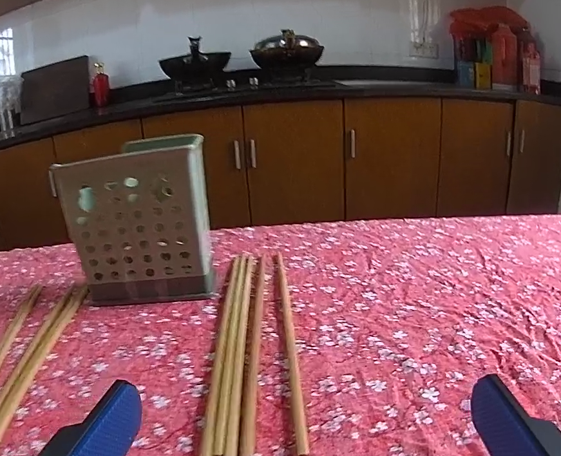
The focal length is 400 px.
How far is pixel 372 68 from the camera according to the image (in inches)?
76.82

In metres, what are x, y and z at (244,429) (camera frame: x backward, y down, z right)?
(-0.212, 0.118, -0.023)

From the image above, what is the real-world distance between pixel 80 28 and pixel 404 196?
6.023 feet

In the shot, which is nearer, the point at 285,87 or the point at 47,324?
the point at 47,324

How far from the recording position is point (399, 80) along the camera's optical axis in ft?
6.523

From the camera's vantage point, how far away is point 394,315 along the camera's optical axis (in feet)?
1.059

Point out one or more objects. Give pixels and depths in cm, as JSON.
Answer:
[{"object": "perforated metal holder", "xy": [138, 226], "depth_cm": 34.0}, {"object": "table", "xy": [534, 300], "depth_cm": 32.2}]

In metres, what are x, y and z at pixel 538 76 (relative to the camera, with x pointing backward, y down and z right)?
(-1.522, -0.768, 1.211)

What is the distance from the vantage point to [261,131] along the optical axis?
57.73 inches

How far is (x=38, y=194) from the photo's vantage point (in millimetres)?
1437

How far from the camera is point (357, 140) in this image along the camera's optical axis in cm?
151.6

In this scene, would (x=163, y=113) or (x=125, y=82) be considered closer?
(x=163, y=113)

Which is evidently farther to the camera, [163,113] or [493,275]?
[163,113]

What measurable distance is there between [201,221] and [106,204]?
0.087m

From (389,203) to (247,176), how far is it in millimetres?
603

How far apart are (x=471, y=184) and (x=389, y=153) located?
0.434m

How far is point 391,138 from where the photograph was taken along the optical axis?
152.2cm

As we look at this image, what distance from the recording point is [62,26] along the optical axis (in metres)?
1.701
